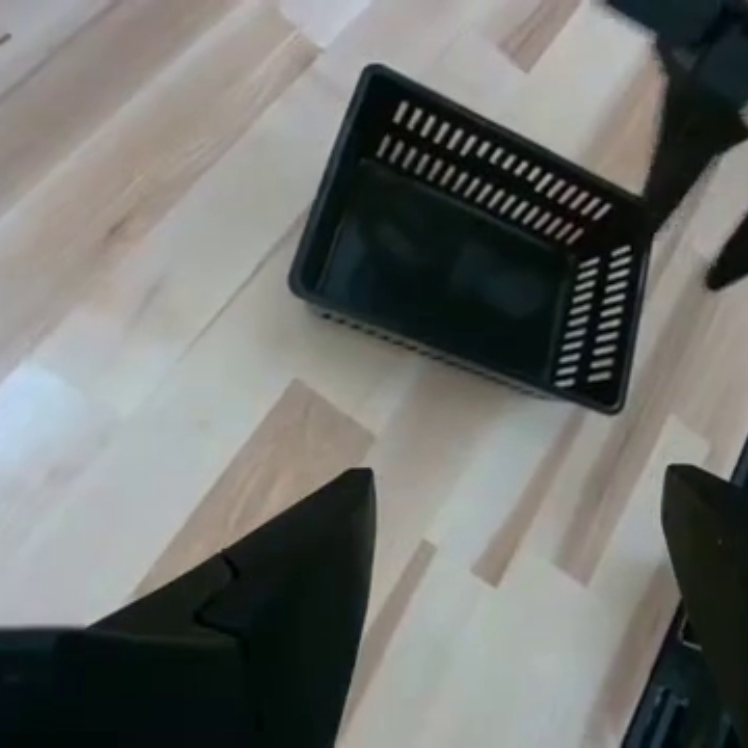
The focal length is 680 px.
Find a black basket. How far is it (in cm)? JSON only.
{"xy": [472, 256], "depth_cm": 35.4}
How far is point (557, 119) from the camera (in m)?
0.401
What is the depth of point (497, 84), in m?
0.388
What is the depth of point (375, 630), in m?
0.298
